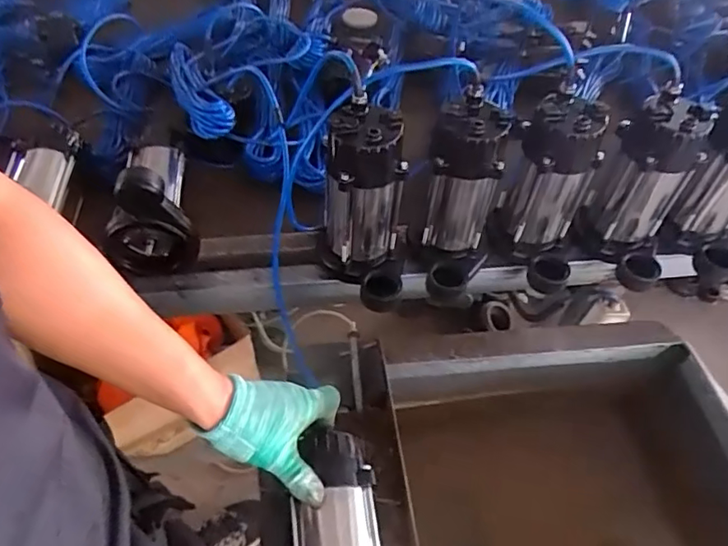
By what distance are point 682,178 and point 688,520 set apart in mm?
429

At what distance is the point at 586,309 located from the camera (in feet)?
3.10

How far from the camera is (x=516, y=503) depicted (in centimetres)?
75.6

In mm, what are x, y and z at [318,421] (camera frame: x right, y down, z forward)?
(-44, 146, 552)

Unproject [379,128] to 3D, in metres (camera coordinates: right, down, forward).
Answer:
(0.018, -0.170, 0.665)

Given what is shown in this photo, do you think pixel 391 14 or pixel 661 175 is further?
pixel 391 14

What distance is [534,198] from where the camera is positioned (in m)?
0.77

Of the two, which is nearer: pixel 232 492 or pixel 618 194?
pixel 618 194

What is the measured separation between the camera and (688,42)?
1143 millimetres

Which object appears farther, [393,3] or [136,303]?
[393,3]

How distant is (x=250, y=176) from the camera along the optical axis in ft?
3.66

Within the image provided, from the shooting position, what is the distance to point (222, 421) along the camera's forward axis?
0.49m

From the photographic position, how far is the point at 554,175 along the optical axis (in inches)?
28.34

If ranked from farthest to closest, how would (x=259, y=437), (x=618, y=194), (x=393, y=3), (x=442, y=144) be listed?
(x=393, y=3) → (x=618, y=194) → (x=442, y=144) → (x=259, y=437)

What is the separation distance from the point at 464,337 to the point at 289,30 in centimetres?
64.1

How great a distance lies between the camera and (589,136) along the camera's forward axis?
0.69 metres

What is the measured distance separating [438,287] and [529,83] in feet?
1.83

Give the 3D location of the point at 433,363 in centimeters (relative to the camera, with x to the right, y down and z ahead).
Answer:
(9.1, 11.8, 73.9)

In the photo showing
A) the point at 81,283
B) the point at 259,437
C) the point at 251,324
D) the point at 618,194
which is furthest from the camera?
the point at 251,324

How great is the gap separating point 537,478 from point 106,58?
102.0 centimetres

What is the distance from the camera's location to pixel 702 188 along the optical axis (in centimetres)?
80.1

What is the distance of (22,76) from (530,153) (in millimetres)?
915

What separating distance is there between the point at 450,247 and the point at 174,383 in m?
0.47
